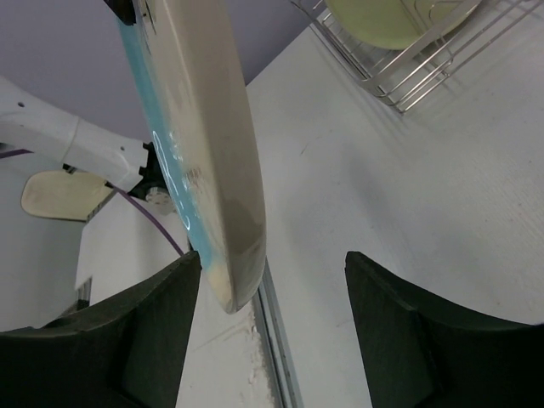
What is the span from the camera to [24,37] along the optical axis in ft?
1.930

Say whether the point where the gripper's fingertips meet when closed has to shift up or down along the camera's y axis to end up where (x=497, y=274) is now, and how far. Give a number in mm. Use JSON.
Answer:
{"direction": "down", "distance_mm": 39}

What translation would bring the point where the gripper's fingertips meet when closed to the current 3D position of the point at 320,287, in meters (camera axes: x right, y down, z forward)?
(0.057, 0.078, 0.268)

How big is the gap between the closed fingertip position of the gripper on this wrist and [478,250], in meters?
0.260

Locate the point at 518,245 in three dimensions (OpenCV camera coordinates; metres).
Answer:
(0.219, 0.035, 0.299)

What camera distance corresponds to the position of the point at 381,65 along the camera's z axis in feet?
1.551

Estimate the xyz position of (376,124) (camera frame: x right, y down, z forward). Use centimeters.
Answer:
(13.6, -11.0, 44.9)

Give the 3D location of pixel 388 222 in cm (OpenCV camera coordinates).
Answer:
(13.0, 1.9, 38.9)

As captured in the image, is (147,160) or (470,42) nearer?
(470,42)

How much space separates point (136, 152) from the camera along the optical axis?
1.548 ft

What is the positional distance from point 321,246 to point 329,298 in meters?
0.068

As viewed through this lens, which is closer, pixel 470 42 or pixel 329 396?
pixel 329 396

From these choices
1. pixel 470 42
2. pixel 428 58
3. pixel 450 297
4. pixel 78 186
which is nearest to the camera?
pixel 450 297

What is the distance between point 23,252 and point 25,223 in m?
0.213

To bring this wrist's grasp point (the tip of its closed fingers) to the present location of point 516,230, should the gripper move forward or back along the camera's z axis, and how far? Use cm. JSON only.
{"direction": "forward", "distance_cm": 15.5}

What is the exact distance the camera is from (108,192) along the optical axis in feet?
3.296

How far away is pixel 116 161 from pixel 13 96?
130 mm

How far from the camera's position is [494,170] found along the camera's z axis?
0.334 m

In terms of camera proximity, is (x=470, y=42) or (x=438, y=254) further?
(x=470, y=42)

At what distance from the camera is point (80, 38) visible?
60.9 centimetres

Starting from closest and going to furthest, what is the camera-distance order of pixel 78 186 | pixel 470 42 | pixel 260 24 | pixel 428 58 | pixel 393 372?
pixel 393 372 < pixel 470 42 < pixel 428 58 < pixel 260 24 < pixel 78 186

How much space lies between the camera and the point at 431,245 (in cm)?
34.8

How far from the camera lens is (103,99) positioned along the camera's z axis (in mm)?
710

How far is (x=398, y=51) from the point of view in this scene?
459 mm

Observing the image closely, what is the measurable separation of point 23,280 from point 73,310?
1767 millimetres

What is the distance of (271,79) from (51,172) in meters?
1.765

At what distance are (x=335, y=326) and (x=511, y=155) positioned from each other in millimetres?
258
